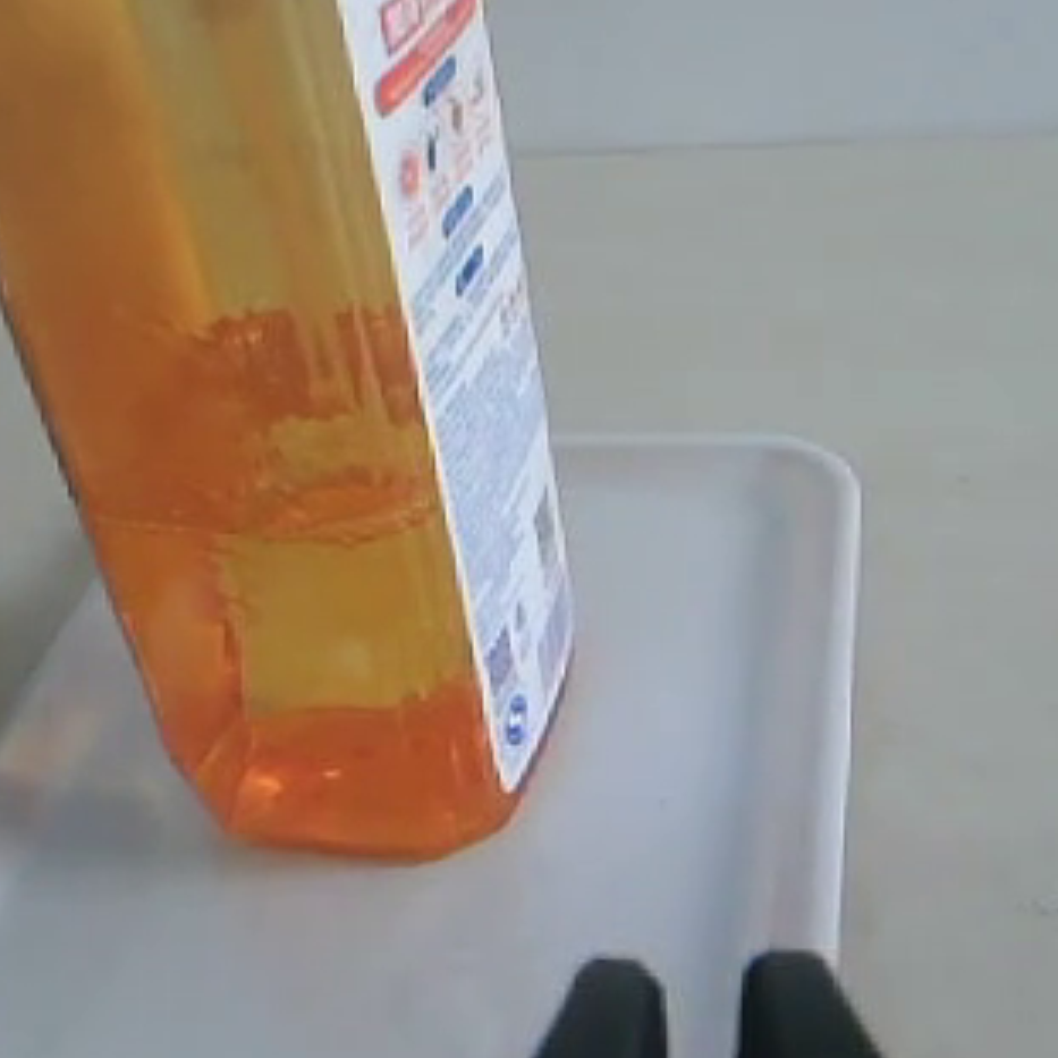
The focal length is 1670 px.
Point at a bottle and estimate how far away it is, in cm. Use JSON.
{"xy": [212, 93], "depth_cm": 26.0}
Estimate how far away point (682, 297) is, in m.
0.571
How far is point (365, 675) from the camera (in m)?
0.332
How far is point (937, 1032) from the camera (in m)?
0.321
